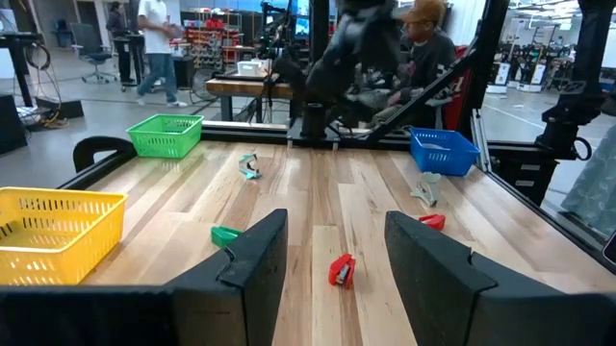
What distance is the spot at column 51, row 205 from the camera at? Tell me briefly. It's about 14.7 inches away.
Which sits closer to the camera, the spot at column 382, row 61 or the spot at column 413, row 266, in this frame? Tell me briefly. It looks like the spot at column 413, row 266 is nearer.
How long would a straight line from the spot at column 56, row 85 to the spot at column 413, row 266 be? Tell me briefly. Estimated: 188.0 inches.
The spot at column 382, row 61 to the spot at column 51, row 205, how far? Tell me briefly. Around 18.4 inches, point to point.
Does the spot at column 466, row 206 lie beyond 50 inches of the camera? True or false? False.
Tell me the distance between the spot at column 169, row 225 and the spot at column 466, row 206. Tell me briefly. That's roughly 18.0 inches.
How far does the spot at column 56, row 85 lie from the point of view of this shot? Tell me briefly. About 142.6 inches.
